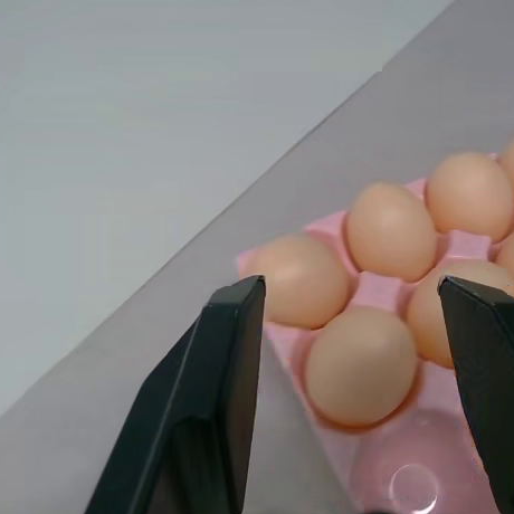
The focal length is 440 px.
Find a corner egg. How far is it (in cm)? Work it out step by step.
Location: (361, 362)
Opposite edges: (317, 411), (404, 324)
Size in the image = √((404 − 317)² + (411 − 324)²) = 123 px
Physical size ≈ 4.2 cm
Distance = focal length × physical size / size in the image = 440 × 4.2 / 123 = 15.0 cm
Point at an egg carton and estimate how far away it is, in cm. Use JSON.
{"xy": [411, 466], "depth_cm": 14.7}
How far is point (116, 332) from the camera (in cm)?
19.9
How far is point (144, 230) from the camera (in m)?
0.236
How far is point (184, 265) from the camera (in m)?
0.222
